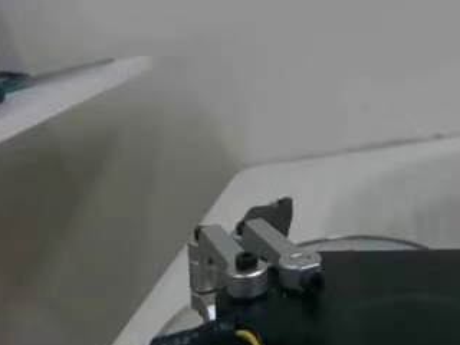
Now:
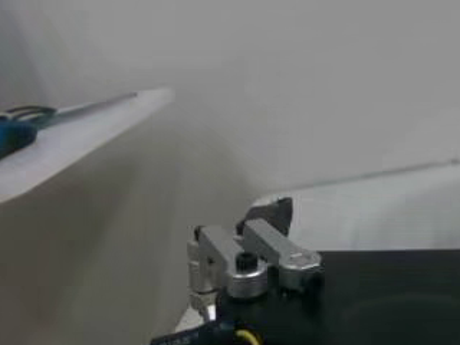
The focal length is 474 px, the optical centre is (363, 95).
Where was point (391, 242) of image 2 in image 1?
[371, 214]
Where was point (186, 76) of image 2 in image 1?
[166, 46]
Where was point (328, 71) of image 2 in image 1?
[312, 43]
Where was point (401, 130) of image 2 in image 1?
[385, 105]
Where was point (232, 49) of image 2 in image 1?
[214, 19]
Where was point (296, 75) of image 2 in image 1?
[280, 47]
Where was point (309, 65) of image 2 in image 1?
[293, 37]
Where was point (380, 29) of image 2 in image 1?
[365, 1]
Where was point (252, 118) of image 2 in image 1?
[234, 90]
